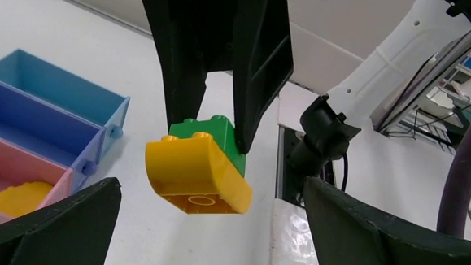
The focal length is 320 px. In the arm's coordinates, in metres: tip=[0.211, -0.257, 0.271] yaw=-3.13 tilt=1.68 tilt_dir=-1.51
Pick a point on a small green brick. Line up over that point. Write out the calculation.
Small green brick: pixel (218, 126)
Spot straight below the gripper: (209, 183)
Offset right in the image ~ -0.003 m
Offset up in the image ~ 0.022 m
Image right, in the arm's axes = (cos(yaw), sin(yaw)) = (cos(-3.13), sin(-3.13)) = (-1.000, -0.012)
Image up, in the arm's axes = (-sin(yaw), cos(yaw)) = (0.012, -1.000)
Move = offset right * image right + offset up * image up = -0.003 * (-1.000, -0.012) + 0.022 * (0.012, -1.000) = (0.003, -0.022) m
Goal = tip + move = (0.211, -0.257) + (0.003, -0.022) = (0.214, -0.279) m
Distance to move = sqrt(0.003**2 + (-0.022)**2) = 0.022 m
Lined up already (within 0.02 m)? 0.022 >= 0.02, so no
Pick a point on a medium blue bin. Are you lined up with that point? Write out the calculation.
Medium blue bin: pixel (21, 71)
Spot straight below the gripper: (209, 183)
Offset right in the image ~ -0.225 m
Offset up in the image ~ 0.308 m
Image right, in the arm's axes = (cos(yaw), sin(yaw)) = (cos(-3.13), sin(-3.13)) = (-1.000, -0.012)
Image up, in the arm's axes = (-sin(yaw), cos(yaw)) = (0.012, -1.000)
Move = offset right * image right + offset up * image up = -0.225 * (-1.000, -0.012) + 0.308 * (0.012, -1.000) = (0.229, -0.305) m
Goal = tip + move = (0.211, -0.257) + (0.229, -0.305) = (0.440, -0.562) m
Distance to move = sqrt(0.229**2 + (-0.305)**2) = 0.381 m
Lined up (within 0.02 m)? 0.381 >= 0.02, so no
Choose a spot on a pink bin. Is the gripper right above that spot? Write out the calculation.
Pink bin: pixel (3, 165)
Spot straight below the gripper: (209, 183)
Offset right in the image ~ -0.177 m
Offset up in the image ~ 0.148 m
Image right, in the arm's axes = (cos(yaw), sin(yaw)) = (cos(-3.13), sin(-3.13)) = (-1.000, -0.012)
Image up, in the arm's axes = (-sin(yaw), cos(yaw)) = (0.012, -1.000)
Move = offset right * image right + offset up * image up = -0.177 * (-1.000, -0.012) + 0.148 * (0.012, -1.000) = (0.179, -0.146) m
Goal = tip + move = (0.211, -0.257) + (0.179, -0.146) = (0.390, -0.403) m
Distance to move = sqrt(0.179**2 + (-0.146)**2) = 0.231 m
Lined up (within 0.02 m)? 0.231 >= 0.02, so no
